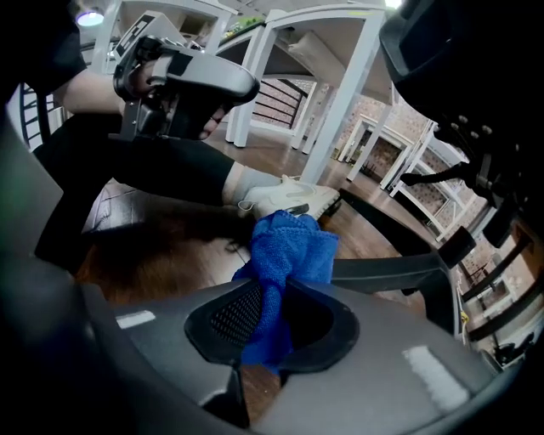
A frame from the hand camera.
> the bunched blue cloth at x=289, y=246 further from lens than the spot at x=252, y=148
no
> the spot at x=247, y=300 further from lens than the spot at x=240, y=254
no
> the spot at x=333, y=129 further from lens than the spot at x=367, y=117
no
